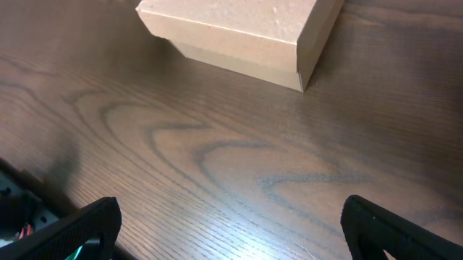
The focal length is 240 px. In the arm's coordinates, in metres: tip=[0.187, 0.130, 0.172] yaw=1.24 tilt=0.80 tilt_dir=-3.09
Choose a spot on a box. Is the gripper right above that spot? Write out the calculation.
Box: pixel (259, 38)
Going straight down, the gripper lands at: (288, 206)
Offset right in the image ≈ -0.002 m
Offset up in the image ≈ 0.142 m
Image right, in the arm's axes = (cos(yaw), sin(yaw)) = (cos(1.24), sin(1.24)) = (0.325, 0.946)
Image up, in the arm's axes = (-sin(yaw), cos(yaw)) = (-0.946, 0.325)
Move = offset right × image right + offset up × image up = -0.002 × (0.325, 0.946) + 0.142 × (-0.946, 0.325) = (-0.135, 0.044) m
New position = tip + move = (0.187, 0.130) + (-0.135, 0.044) = (0.052, 0.174) m
Length of the move = √((-0.135)² + 0.044²) = 0.142 m
Lined up (within 0.02 m)? 0.142 ≥ 0.02, so no
